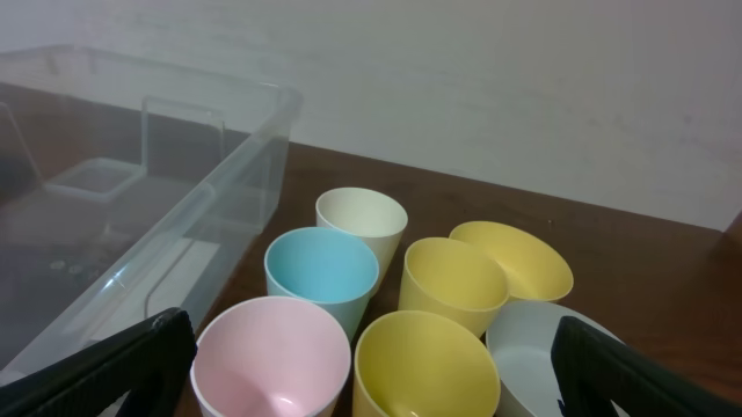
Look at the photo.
Measured against the claw, the container near (145,143) lies left.
The forward distance from the fingertips along the gripper's axis to the yellow cup near (535,265) is 26.4 cm.
Centering the tool tip on the pink cup near (271,363) calls for a sideways translation of 6.1 cm left.
To be in line with the yellow bowl near (455,282), the fingertips should slide 7.1 cm right.
The lateral offset of the yellow cup near (535,265) from the gripper fingertips is 17.5 cm right.
Counting only the direction the gripper points, the yellow bowl near (455,282) is ahead of the jaw tips by 18.6 cm.
Looking down the gripper's axis, the fingertips are behind the pink cup near (271,363) by 10.2 cm.
